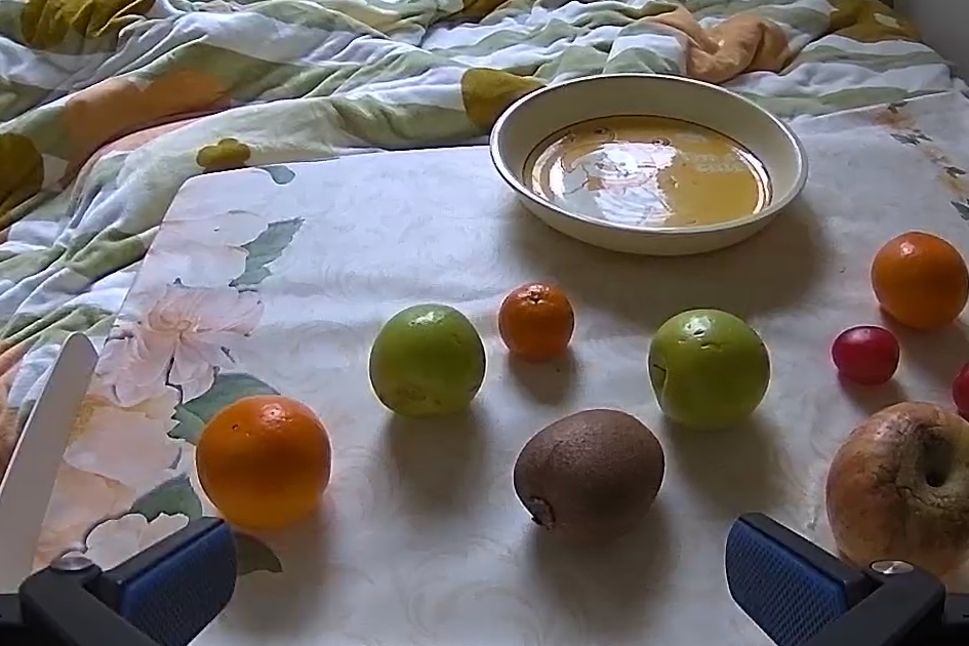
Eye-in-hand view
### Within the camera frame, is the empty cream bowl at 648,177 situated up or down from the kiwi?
up

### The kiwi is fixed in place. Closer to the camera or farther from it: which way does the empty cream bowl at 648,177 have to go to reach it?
closer

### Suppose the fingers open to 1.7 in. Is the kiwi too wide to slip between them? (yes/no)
Yes

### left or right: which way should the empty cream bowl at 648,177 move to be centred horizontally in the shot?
left

